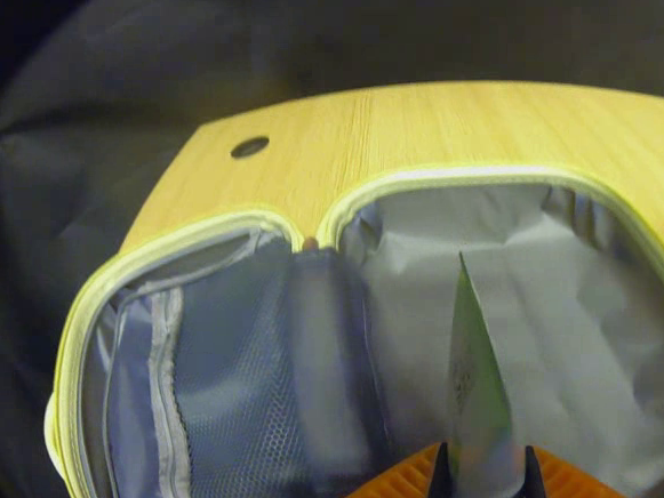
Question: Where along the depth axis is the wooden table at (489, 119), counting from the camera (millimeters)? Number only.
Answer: 427

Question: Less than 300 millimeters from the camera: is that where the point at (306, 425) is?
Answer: Yes.

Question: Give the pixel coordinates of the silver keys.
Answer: No silver keys visible.

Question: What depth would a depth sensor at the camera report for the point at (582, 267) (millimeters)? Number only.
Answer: 231

